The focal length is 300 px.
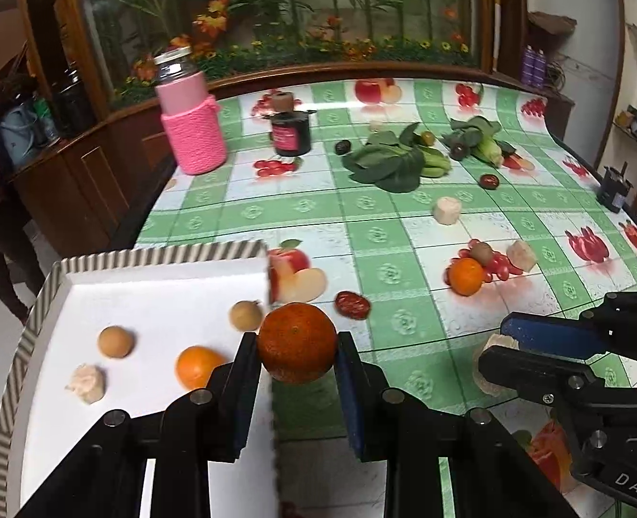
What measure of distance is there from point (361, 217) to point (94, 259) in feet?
0.88

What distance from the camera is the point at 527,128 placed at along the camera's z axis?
48.2cm

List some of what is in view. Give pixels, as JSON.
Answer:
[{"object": "striped tray", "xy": [14, 372]}]

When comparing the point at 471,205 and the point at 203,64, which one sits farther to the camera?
the point at 203,64

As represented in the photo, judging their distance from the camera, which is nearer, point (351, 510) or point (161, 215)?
point (351, 510)

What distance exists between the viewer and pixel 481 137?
364mm

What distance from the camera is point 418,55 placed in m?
1.04

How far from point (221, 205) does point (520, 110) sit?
25.27 inches

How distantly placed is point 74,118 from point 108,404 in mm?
1311

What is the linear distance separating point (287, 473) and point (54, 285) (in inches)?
10.49

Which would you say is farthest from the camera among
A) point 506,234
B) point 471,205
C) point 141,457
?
point 471,205

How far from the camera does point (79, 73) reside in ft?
2.55

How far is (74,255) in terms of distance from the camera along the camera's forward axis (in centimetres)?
120.4

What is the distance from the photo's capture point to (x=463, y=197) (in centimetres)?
32.0

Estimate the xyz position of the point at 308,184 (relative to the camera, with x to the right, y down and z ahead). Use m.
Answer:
(-0.011, -0.090, 0.350)

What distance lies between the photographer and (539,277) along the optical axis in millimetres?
234

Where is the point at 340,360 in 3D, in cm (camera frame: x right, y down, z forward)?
(0.8, 3.6, 10.3)

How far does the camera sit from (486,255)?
0.23 m
